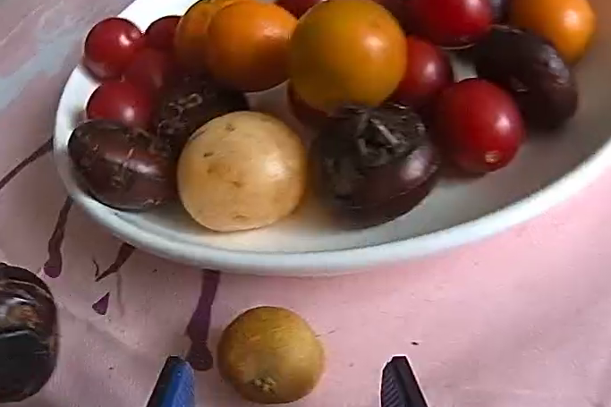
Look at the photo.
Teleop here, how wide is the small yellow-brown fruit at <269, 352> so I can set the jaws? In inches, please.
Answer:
1.1in
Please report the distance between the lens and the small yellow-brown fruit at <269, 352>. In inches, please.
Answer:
5.5in
